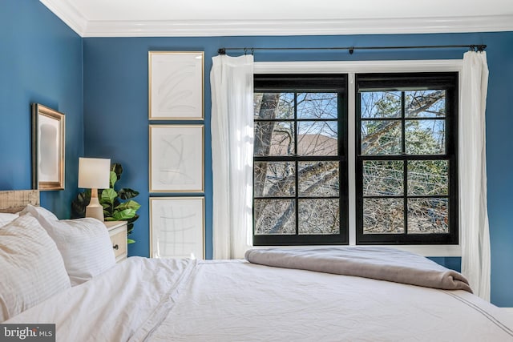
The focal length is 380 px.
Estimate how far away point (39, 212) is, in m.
1.85
